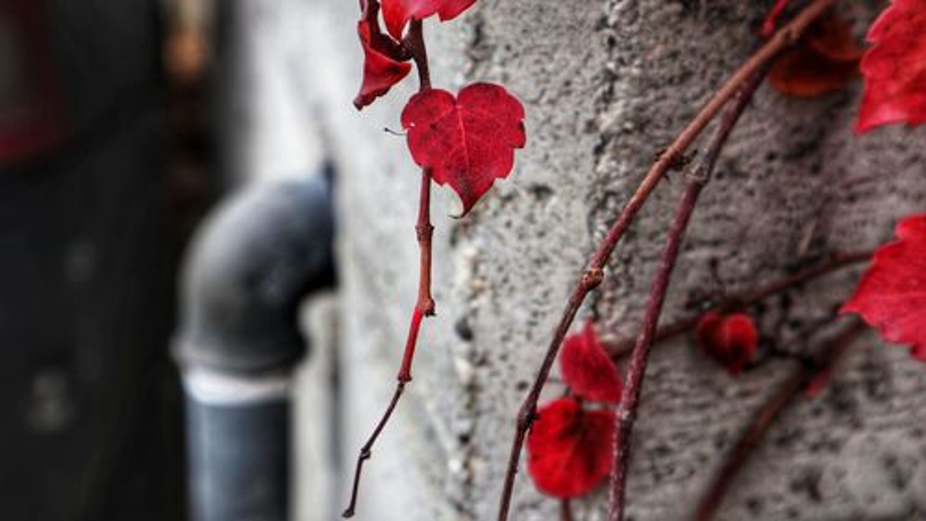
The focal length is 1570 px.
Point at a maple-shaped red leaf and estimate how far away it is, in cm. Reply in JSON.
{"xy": [465, 136], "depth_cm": 57.4}
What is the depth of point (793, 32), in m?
0.623
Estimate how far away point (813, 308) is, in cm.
70.5
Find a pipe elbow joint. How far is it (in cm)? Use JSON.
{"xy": [256, 277], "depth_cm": 119.8}
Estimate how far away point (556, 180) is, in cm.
66.9
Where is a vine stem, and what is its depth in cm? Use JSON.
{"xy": [423, 267], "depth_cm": 56.0}
